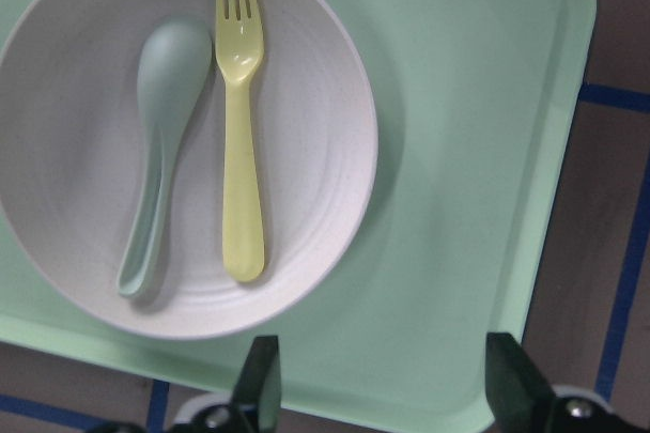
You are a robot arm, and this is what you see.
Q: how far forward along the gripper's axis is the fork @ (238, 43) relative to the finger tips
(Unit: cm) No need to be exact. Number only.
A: 11
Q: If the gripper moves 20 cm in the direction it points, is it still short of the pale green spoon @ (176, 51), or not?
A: no
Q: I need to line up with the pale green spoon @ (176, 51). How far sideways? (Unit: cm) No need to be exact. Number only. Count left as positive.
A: +10
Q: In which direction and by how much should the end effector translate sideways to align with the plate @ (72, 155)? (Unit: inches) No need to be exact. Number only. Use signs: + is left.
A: +6
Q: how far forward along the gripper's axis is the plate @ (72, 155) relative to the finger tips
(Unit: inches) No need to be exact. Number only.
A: 4
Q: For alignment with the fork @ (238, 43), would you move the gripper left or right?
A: left
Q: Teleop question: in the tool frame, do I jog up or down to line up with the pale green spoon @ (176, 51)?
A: up
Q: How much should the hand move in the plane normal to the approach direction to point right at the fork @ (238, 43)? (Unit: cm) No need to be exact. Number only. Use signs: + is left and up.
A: (+7, +12)
